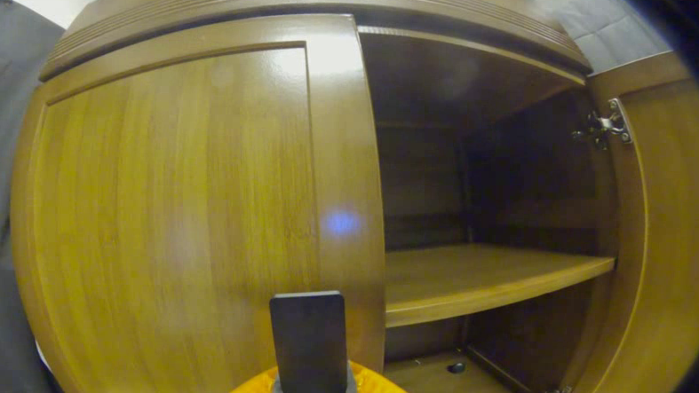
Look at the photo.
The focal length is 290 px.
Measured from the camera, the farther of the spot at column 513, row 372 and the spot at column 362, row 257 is the spot at column 513, row 372.
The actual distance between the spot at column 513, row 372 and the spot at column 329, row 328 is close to 0.47 m.
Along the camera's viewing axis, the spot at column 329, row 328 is 0.10 m out.
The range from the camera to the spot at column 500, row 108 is 0.35 m.
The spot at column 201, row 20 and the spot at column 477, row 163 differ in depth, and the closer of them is the spot at column 201, row 20.
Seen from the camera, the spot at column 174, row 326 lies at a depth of 0.13 m.
